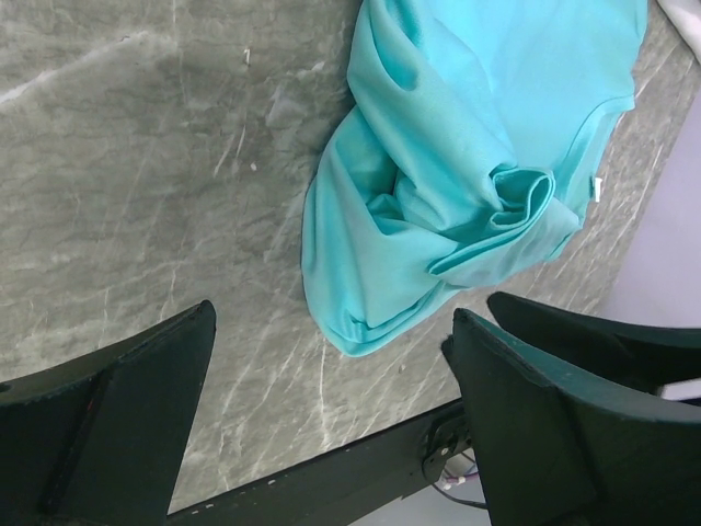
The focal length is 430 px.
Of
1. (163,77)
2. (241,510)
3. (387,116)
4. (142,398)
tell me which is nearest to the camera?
(142,398)

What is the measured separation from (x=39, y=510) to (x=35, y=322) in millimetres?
169

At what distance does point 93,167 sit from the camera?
0.194 meters

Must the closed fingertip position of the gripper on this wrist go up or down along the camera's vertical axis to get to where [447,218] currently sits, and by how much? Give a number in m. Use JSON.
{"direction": "up", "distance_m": 0.044}

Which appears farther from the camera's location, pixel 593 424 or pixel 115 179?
pixel 115 179

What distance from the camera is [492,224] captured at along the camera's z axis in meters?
0.231

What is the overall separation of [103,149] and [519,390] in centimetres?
19.7

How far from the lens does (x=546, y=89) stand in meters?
0.357

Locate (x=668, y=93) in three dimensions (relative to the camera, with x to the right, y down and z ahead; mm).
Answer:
(371, -200, 492)

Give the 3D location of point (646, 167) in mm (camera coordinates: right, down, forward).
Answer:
(379, -125, 539)

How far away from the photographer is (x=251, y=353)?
0.291 m

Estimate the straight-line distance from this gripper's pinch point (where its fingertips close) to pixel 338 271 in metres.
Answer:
0.123

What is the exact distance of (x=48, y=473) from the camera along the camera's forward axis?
0.069 m

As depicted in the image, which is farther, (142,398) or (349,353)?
(349,353)

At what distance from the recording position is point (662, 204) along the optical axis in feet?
1.960

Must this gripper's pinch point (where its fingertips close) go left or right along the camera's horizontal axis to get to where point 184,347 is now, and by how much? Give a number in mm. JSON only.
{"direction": "left", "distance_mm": 42}

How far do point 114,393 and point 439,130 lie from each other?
0.561 ft

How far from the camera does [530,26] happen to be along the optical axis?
1.037ft

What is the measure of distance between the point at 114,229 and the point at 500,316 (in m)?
0.210

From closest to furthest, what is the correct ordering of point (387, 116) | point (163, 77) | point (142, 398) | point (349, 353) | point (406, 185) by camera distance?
1. point (142, 398)
2. point (163, 77)
3. point (387, 116)
4. point (406, 185)
5. point (349, 353)

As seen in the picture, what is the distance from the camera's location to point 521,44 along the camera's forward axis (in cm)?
31.8

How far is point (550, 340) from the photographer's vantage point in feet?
0.752

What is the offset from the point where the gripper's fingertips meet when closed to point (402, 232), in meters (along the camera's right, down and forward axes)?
(0.035, -0.035, 0.081)

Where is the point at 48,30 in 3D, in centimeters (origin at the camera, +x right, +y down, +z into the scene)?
(-11.8, -9.2, 16.7)

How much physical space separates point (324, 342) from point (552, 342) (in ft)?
0.534

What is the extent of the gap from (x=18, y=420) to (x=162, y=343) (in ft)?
0.154

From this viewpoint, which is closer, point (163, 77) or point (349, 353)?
point (163, 77)
